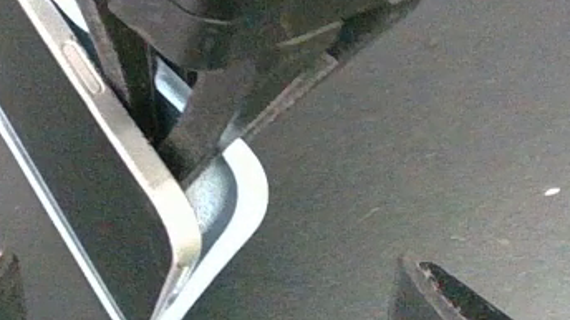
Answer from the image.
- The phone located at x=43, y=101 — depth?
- The distance between the camera and the phone located at x=43, y=101 comes out to 0.180 m.
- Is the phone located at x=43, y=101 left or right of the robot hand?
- Compared with the jaws, the phone located at x=43, y=101 is off to the left.
